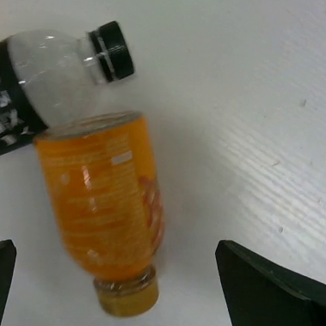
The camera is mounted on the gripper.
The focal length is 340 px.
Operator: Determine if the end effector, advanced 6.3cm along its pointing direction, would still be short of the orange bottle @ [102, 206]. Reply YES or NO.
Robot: NO
